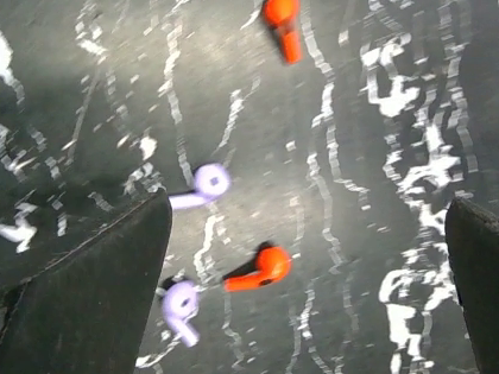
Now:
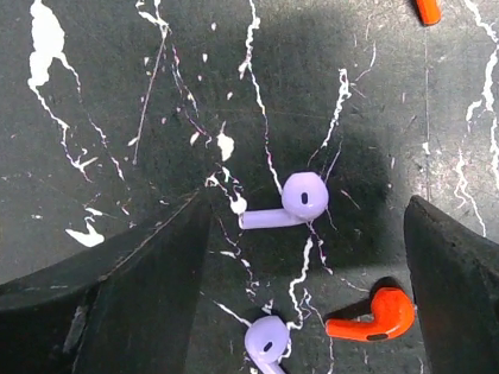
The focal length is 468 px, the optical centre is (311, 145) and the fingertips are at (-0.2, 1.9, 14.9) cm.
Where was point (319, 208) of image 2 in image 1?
[222, 191]
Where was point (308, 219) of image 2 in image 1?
[213, 199]
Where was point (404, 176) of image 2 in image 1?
[278, 165]
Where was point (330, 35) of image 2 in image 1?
[226, 67]
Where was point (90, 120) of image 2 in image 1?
[31, 126]
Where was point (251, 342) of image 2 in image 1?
[171, 302]
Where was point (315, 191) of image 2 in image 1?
[220, 177]
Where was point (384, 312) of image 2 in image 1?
[269, 264]
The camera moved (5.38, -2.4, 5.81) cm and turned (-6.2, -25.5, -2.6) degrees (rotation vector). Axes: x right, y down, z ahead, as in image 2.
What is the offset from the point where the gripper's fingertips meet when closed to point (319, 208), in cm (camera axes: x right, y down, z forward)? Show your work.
Match in image 1: (222, 191)
Lens distortion: small
Corrected for the turn = (222, 191) rotated by (6.2, 25.5, 2.6) degrees = (433, 140)
Disparity in x = 433 - 319 = 114 px
Pixels from centre = 433 - 311 = 122 px
Depth = (focal length * move right - pixels from centre * move ahead) / disparity = (468 * 5.38 - 122 * 5.81) / 114 = (2517.84 - 708.82) / 114 = 1809.02 / 114 = 15.9 cm
Right of the camera = (x - centre x) * depth / focal length = (319 - 311) * 15.9 / 468 = 0.3 cm
Down from the camera = (y - centre y) * depth / focal length = (208 - 145) * 15.9 / 468 = 2.1 cm
Offset = (right, down, depth) - fingertips = (0.3, 2.1, 15.9) - (-0.2, 1.9, 14.9) = (0.5, 0.2, 1.0) cm
Between the fingers? yes
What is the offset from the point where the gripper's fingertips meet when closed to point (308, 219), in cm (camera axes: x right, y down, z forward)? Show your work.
Match in image 1: (213, 199)
Lens distortion: small
Corrected for the turn = (213, 199) rotated by (6.2, 25.5, 2.6) degrees = (424, 148)
Disparity in x = 424 - 308 = 116 px
Pixels from centre = 424 - 311 = 113 px
Depth = (focal length * move right - pixels from centre * move ahead) / disparity = (468 * 5.38 - 113 * 5.81) / 116 = (2517.84 - 656.53) / 116 = 1861.31 / 116 = 16.0 cm
Right of the camera = (x - centre x) * depth / focal length = (308 - 311) * 16.0 / 468 = -0.1 cm
Down from the camera = (y - centre y) * depth / focal length = (219 - 145) * 16.0 / 468 = 2.5 cm
Offset = (right, down, depth) - fingertips = (-0.1, 2.5, 16.0) - (-0.2, 1.9, 14.9) = (0.1, 0.6, 1.1) cm
Between the fingers? maybe
